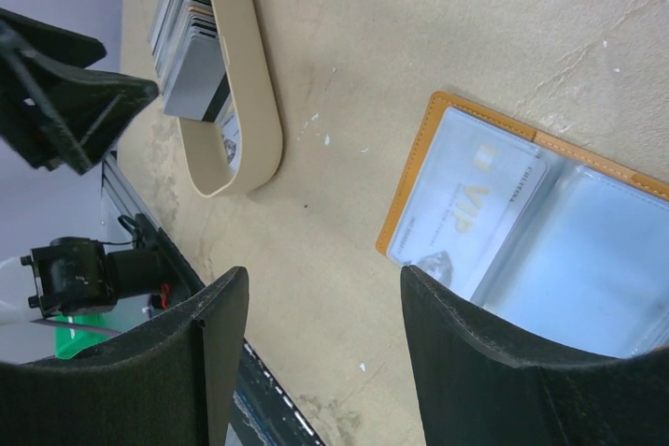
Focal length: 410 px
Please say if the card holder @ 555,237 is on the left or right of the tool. From what I can see, right.
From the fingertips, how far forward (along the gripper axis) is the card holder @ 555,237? Still 0.026m.
